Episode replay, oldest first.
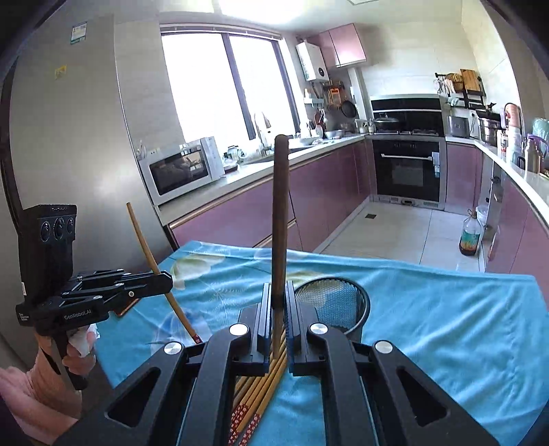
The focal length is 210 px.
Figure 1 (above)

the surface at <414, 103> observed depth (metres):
1.65
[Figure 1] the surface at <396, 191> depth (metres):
2.04
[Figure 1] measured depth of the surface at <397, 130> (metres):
1.82
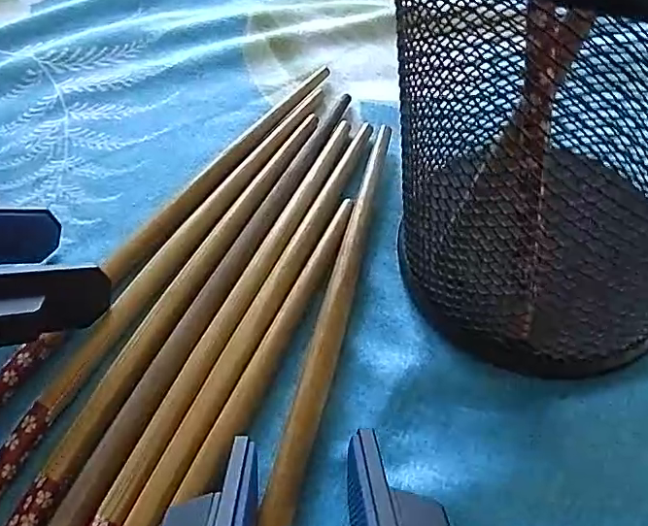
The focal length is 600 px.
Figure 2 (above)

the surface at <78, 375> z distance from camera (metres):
0.15
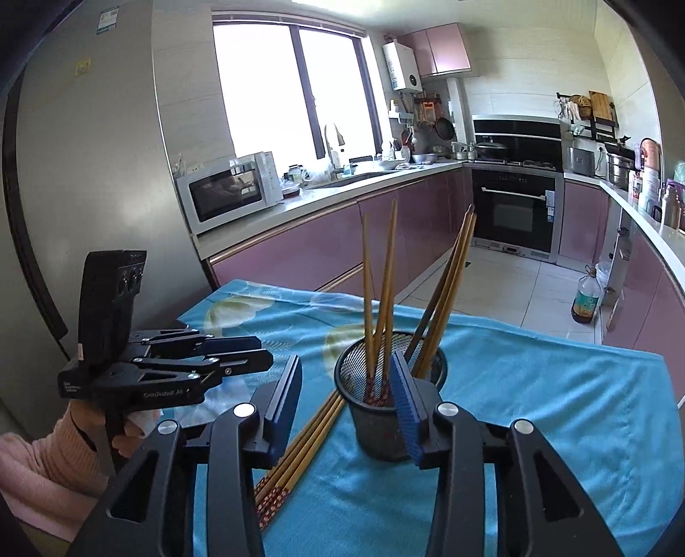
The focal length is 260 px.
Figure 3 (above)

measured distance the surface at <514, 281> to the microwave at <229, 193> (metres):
1.88
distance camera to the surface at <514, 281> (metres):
1.64
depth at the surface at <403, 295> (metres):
1.70
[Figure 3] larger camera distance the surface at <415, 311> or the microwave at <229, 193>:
microwave at <229, 193>
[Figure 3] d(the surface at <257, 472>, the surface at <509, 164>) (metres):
2.35
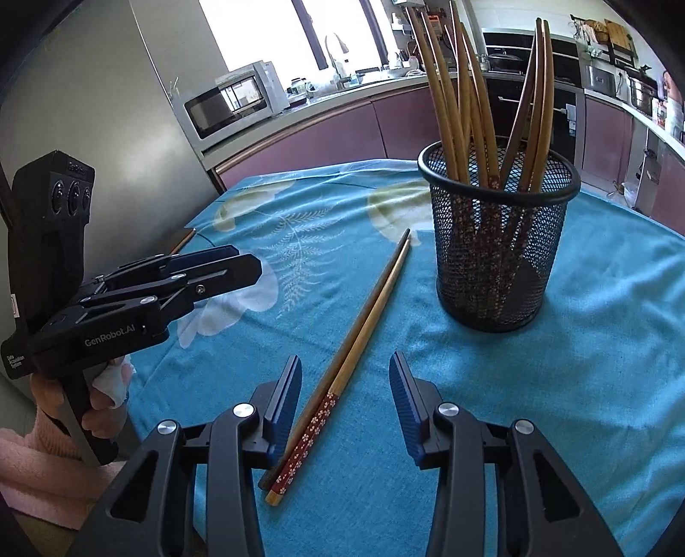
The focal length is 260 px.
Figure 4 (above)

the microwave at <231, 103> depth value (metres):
0.70
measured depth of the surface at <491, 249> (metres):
0.11
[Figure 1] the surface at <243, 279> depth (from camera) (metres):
0.43
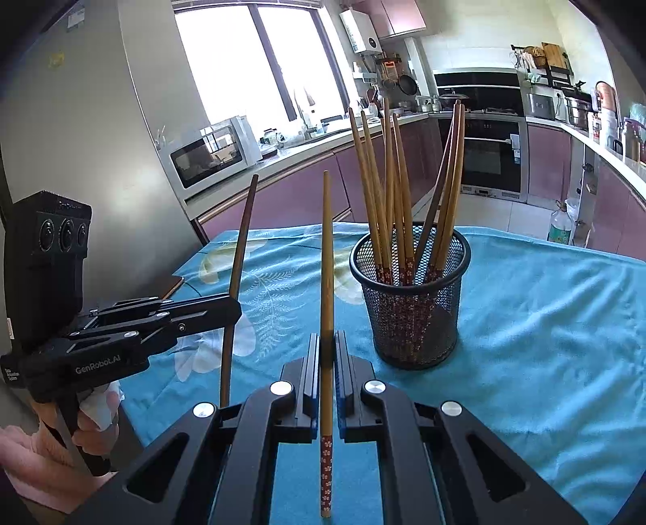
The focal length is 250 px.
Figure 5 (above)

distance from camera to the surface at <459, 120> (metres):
0.15
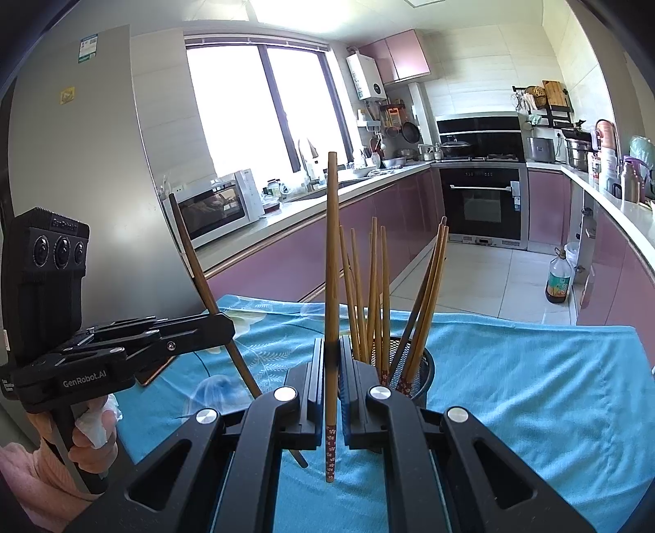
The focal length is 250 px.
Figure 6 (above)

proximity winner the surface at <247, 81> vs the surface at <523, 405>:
surface at <523, 405>
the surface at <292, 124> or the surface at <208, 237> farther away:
surface at <292, 124>
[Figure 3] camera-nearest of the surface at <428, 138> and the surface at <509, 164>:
surface at <509, 164>
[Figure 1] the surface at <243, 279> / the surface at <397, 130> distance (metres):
2.36
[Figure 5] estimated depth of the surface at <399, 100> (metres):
2.08
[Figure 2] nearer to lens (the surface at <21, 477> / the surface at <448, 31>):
surface at <448, 31>
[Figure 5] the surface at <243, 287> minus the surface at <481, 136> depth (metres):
-1.15
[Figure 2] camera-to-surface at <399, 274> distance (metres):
0.16
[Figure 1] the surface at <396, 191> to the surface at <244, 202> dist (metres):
1.85
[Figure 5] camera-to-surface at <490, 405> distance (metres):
0.14
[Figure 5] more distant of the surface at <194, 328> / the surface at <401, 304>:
surface at <401, 304>
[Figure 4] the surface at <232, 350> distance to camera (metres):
0.20
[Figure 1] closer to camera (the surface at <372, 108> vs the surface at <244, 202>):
surface at <244, 202>
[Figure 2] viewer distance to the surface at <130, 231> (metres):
0.18
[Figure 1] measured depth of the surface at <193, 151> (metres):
0.94
